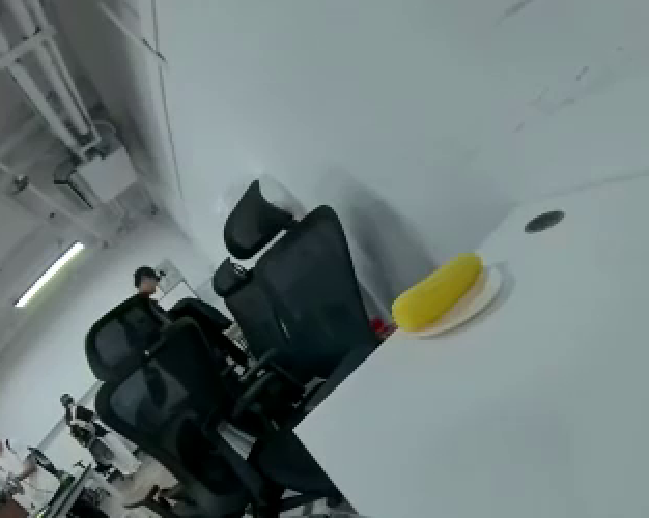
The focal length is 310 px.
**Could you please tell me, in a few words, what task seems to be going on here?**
Possibly approaching an item on the table, though it's unclear.

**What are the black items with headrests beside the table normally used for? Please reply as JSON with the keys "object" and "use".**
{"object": "office chair", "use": "sitting at a desk or table"}

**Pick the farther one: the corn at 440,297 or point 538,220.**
Point 538,220 is the more distant one.

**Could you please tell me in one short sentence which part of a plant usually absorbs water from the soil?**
The roots usually absorb water from the soil.

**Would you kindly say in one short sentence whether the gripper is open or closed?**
The gripper can't be seen in this photo, so I can't tell whether it is open or closed.

